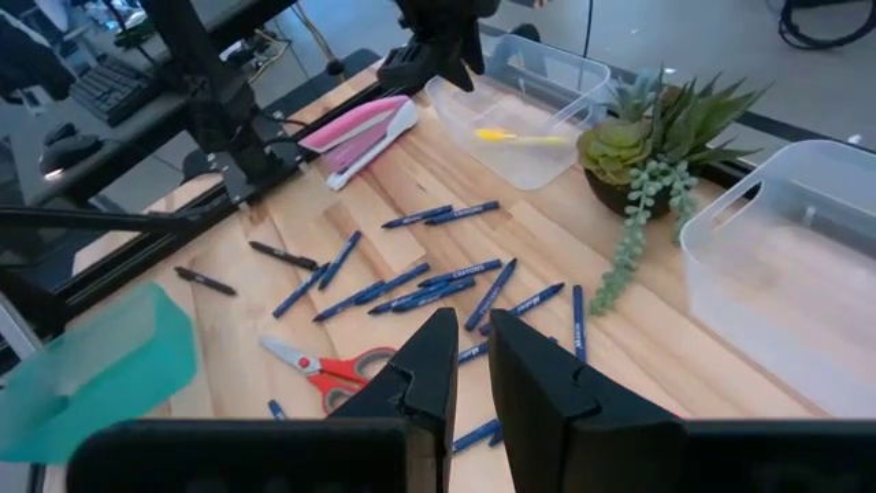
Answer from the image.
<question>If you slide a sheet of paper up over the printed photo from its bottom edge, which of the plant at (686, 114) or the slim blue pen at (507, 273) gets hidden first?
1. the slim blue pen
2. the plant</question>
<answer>1</answer>
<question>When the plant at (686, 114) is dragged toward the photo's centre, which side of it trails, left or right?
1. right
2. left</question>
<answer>1</answer>
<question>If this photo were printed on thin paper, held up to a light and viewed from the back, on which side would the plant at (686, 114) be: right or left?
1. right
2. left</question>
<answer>2</answer>
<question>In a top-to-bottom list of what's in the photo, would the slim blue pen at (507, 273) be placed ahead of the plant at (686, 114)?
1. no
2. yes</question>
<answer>1</answer>
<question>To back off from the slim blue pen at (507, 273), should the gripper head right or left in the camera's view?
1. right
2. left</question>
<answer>2</answer>
